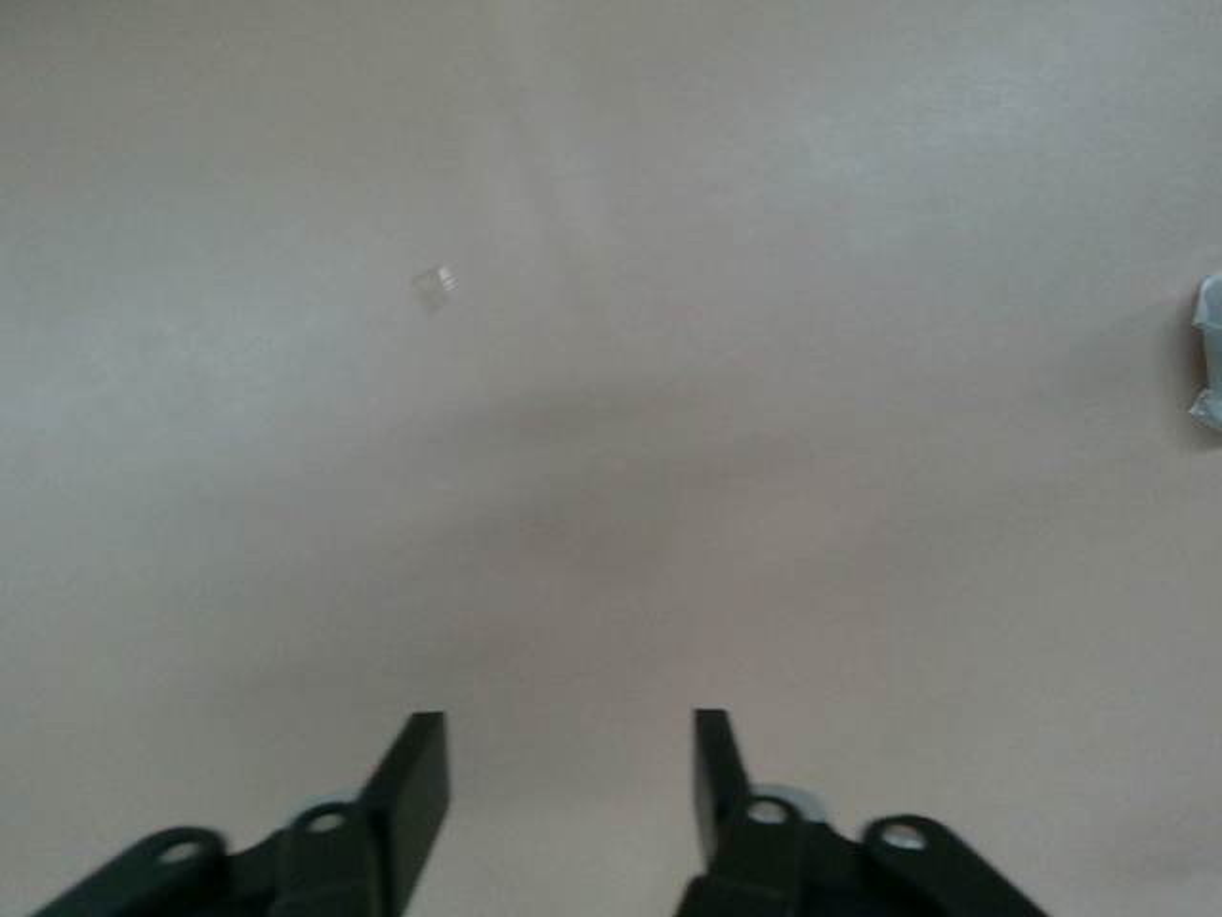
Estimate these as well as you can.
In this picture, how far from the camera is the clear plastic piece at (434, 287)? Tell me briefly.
20.3 inches from the camera.
